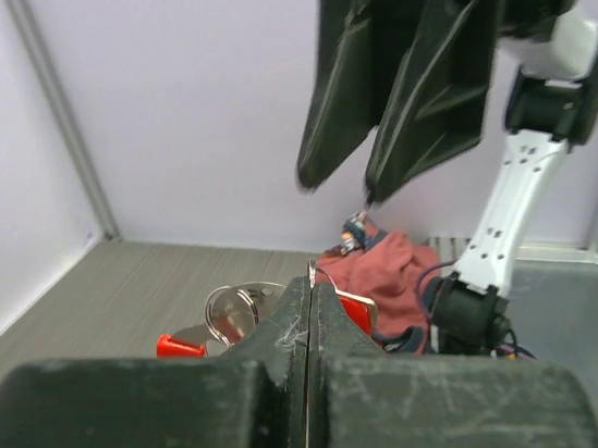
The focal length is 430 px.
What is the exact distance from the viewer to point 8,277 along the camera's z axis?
0.772m

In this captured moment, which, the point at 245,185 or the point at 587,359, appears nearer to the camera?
the point at 587,359

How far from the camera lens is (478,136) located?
189mm

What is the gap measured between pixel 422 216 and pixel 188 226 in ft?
1.650

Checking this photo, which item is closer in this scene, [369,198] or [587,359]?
[369,198]

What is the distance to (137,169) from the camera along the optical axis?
0.907 m

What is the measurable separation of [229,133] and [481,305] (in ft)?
1.798

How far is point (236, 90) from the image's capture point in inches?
30.26

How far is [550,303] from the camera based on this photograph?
0.657 metres

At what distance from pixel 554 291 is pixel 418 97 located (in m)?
0.667

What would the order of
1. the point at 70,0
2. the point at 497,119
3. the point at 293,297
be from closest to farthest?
the point at 293,297 < the point at 497,119 < the point at 70,0

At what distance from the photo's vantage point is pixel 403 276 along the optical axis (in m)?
0.674

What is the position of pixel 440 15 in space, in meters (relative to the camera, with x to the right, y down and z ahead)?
(0.052, -0.076, 0.156)

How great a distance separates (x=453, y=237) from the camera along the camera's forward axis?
83.0cm

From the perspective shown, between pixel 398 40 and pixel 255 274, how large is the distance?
0.648 metres

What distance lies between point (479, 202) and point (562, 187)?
0.451 ft

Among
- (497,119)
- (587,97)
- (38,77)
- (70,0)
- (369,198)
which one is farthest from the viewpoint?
(38,77)

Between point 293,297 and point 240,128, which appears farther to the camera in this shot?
point 240,128

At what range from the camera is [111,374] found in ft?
0.112

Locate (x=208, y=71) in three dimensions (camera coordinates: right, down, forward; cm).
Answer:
(-15.8, -26.8, 76.1)

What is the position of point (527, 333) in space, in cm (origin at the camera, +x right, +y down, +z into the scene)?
(34.5, 16.5, 62.1)

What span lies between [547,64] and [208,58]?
0.542 m

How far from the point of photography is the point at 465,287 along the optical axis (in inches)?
19.61
